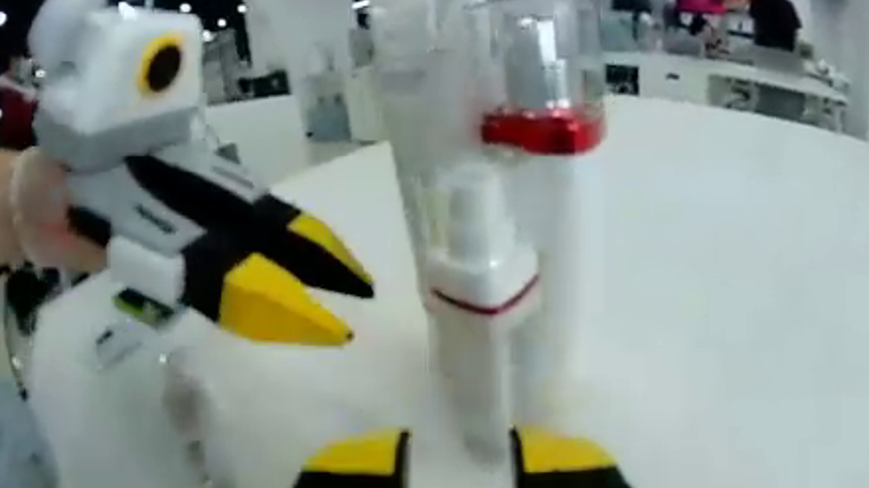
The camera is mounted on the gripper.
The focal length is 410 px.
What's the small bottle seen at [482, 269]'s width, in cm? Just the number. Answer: 3.4
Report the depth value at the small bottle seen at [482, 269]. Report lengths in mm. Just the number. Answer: 120
